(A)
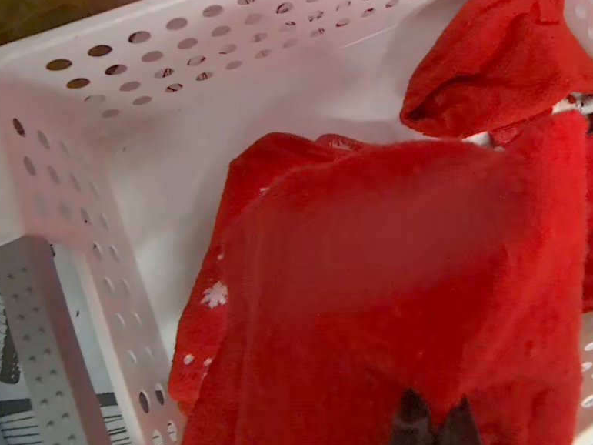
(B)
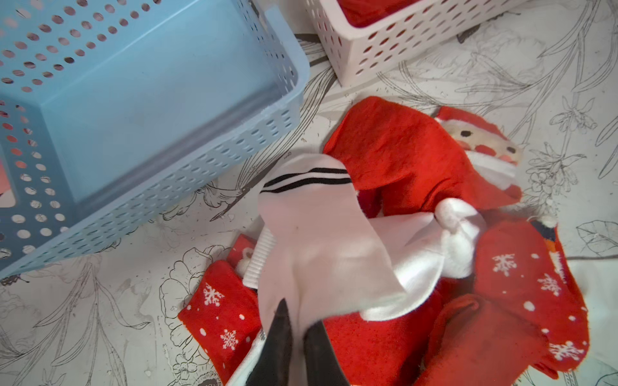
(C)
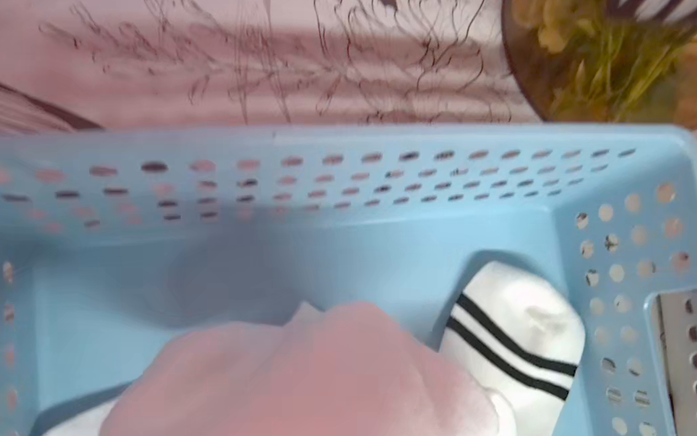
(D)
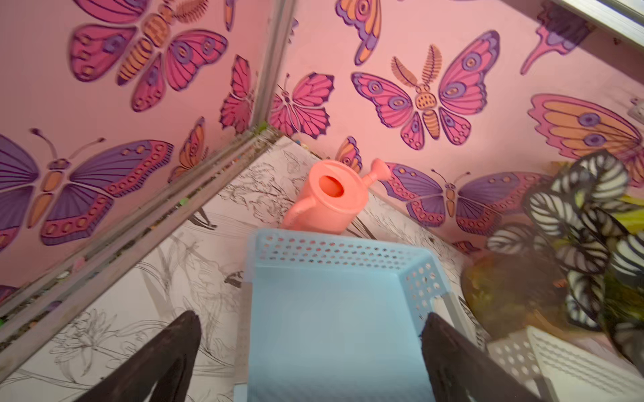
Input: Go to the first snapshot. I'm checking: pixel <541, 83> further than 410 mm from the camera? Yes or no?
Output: No
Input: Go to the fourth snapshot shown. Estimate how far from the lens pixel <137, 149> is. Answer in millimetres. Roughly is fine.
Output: 312 mm
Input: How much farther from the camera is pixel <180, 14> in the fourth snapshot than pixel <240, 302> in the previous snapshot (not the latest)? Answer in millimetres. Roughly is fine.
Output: 62 mm
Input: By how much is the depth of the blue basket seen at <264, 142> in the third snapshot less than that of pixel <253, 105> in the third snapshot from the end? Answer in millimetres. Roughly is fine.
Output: 93 mm
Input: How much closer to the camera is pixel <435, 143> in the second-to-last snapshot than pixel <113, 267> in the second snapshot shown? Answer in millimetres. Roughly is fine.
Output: 75 mm
